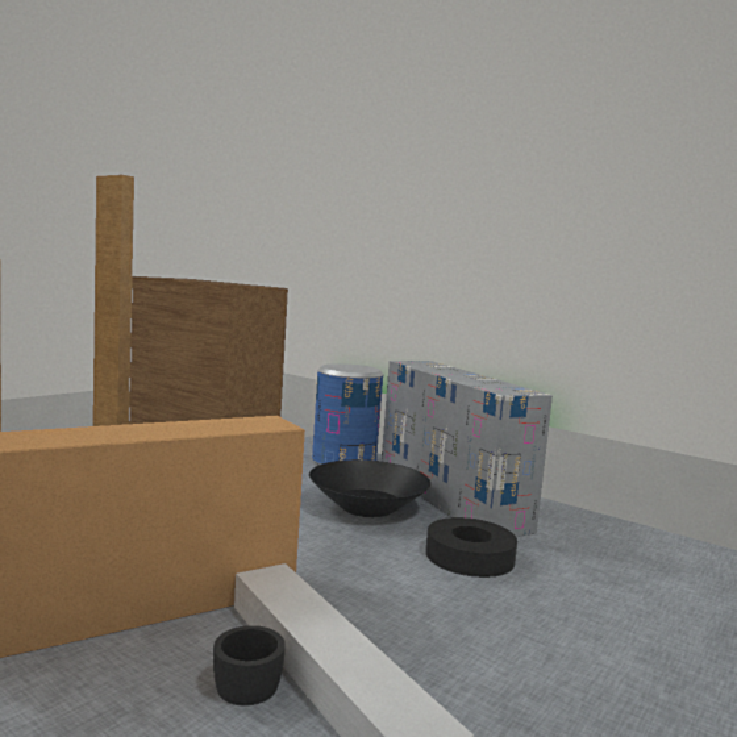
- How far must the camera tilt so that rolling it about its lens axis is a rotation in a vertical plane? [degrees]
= 8
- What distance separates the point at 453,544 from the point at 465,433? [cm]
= 11.7
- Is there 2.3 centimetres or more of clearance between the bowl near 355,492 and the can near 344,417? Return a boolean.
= True
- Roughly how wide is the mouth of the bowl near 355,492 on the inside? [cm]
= 11.1
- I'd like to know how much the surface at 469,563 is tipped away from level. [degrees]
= 90
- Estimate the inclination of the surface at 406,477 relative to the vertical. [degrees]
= 46
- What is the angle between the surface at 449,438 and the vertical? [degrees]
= 0
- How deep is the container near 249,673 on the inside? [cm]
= 1.7
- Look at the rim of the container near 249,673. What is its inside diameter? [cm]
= 2.9
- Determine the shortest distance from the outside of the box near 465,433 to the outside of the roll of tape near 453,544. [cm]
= 0.4
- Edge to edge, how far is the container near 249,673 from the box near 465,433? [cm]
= 25.0
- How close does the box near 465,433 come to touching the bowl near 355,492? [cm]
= 0.8
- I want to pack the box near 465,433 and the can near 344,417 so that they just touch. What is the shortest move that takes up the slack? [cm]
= 1.0
